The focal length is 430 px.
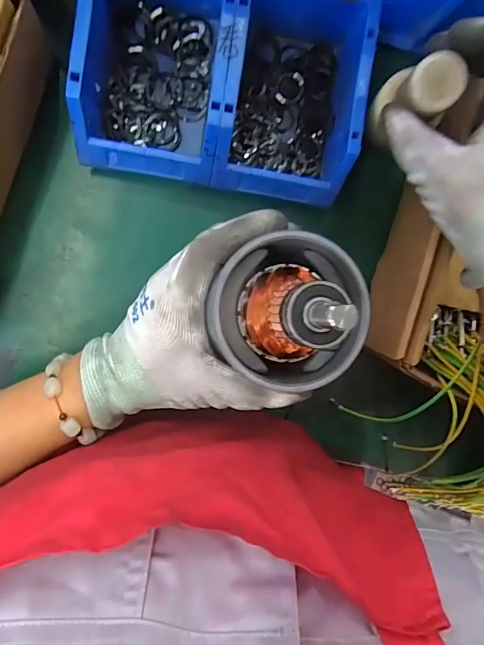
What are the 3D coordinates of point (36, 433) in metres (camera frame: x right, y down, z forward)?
(-0.132, 0.071, 0.282)

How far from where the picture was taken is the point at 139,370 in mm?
250

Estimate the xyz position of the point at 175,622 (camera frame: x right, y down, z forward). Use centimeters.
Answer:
(-2.6, 11.9, 17.7)

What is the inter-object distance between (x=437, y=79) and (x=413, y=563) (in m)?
0.26

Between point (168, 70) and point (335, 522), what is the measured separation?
0.36 metres

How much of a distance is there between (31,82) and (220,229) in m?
0.23

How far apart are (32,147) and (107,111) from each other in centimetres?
6.9

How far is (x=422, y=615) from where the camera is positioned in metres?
0.19

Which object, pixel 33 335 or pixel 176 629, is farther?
pixel 33 335

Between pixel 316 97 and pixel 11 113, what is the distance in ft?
0.81

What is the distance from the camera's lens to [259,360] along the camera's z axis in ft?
0.69

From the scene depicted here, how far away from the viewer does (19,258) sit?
37.6 centimetres

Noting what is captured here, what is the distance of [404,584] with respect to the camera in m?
0.20

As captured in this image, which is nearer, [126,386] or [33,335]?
[126,386]

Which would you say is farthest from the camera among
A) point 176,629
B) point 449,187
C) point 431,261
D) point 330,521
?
point 431,261

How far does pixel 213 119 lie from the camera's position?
0.31 m

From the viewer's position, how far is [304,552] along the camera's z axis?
0.20 m

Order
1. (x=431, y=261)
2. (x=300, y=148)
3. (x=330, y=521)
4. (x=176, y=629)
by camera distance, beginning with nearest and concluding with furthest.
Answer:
(x=176, y=629), (x=330, y=521), (x=431, y=261), (x=300, y=148)

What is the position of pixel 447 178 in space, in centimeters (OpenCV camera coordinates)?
(11.9, -8.4, 24.5)

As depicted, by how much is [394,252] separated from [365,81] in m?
0.14

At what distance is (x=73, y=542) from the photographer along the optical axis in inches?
6.75

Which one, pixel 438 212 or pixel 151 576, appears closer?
pixel 151 576

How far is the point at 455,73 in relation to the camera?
0.23 m
